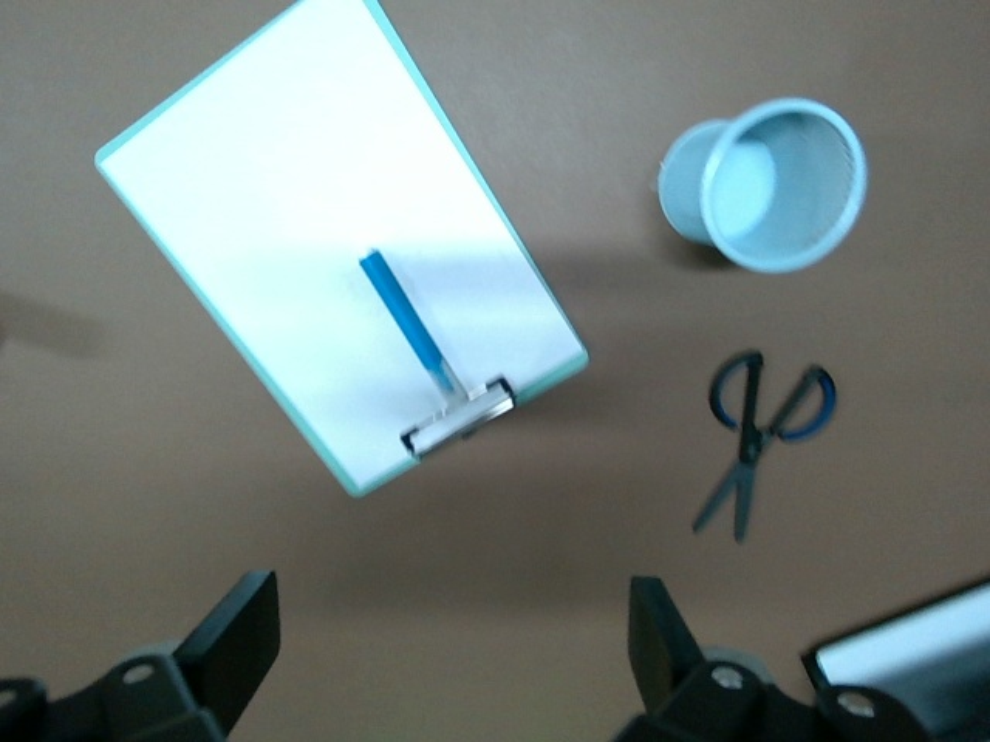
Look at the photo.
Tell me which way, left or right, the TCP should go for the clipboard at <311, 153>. The clipboard at <311, 153>? left.
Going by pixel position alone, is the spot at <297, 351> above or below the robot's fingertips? In the image, the spot at <297, 351> is above the robot's fingertips.
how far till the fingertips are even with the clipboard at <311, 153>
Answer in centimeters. Around 27.0cm to go.
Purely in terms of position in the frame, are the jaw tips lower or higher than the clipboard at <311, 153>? In the frame, the jaw tips appear lower than the clipboard at <311, 153>.
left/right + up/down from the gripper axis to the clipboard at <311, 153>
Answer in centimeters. It's 11.5cm left and 18.1cm up in the gripper's frame.
